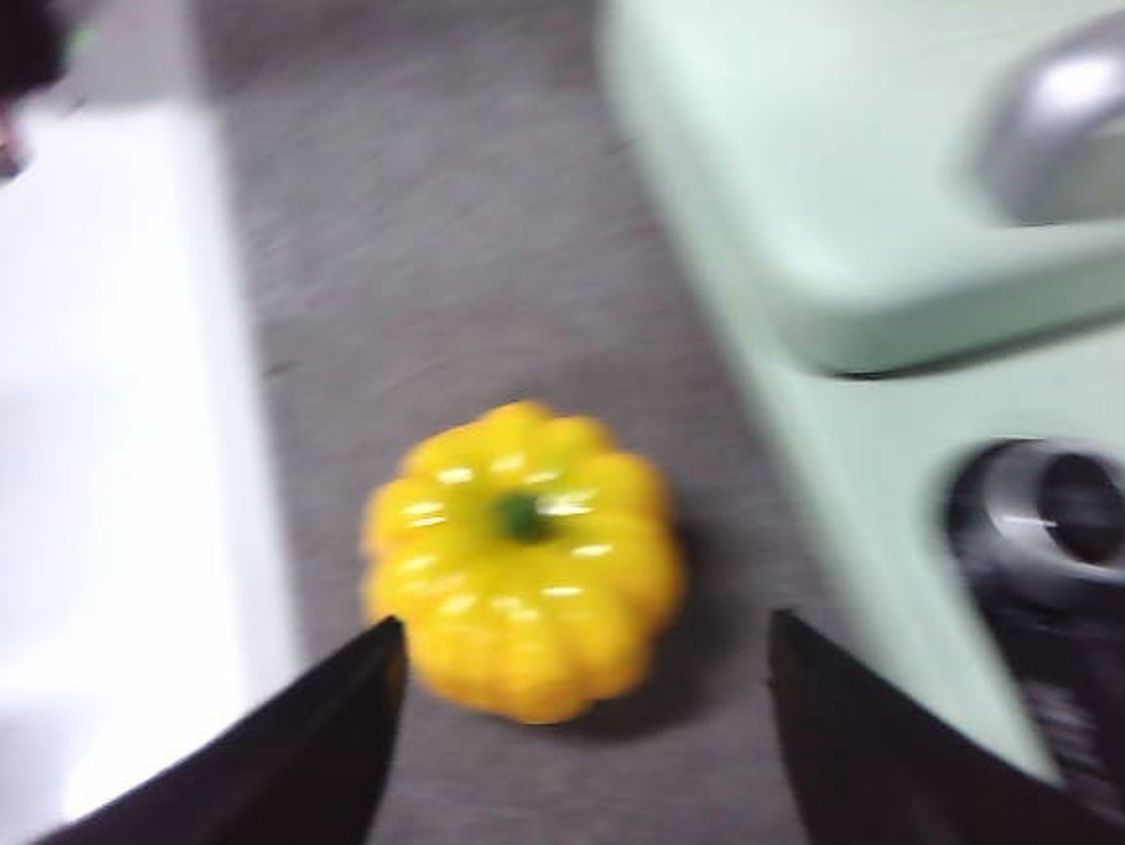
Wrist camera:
Query: how far away is the lid from the camera in this shot
Options: 436 millimeters | 216 millimeters | 107 millimeters
Result: 216 millimeters
Query: how wide the glossy yellow pumpkin is?
Options: 170 millimeters | 40 millimeters | 83 millimeters | 20 millimeters
Result: 83 millimeters
Query: Between the glossy yellow pumpkin located at (519,543) and the lid located at (901,141), what's the distance?
Options: 82 millimeters | 136 millimeters
Result: 136 millimeters
